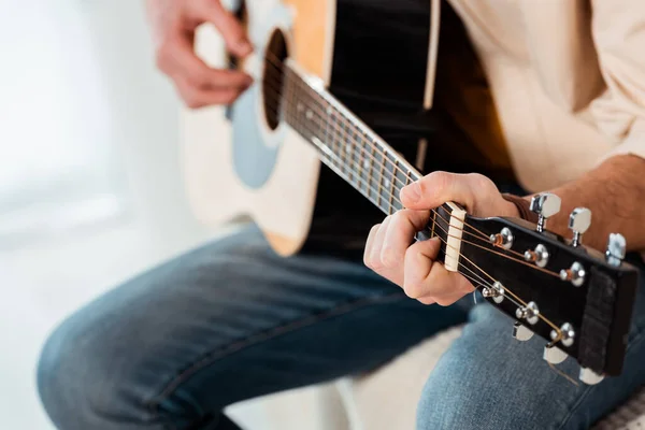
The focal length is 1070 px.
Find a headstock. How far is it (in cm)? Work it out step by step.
Pixel: (549, 282)
Edge pixels: (442, 206), (625, 338)
Size in pixels = sqrt((625 - 442)^2 + (338 - 206)^2) = 226 px
Real size ≈ 16.5 cm
Depth = focal length * real size / size in pixels = 1070 * 16.5 / 226 = 78.1 cm
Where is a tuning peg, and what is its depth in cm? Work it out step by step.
Pixel: (545, 208)
Edge pixels: (536, 229), (550, 192)
Size in pixels = sqrt((550 - 536)^2 + (229 - 192)^2) = 40 px
Real size ≈ 2.9 cm
Depth = focal length * real size / size in pixels = 1070 * 2.9 / 40 = 77.6 cm
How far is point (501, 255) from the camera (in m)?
0.820
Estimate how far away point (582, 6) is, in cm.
106.8
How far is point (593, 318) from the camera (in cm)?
75.7
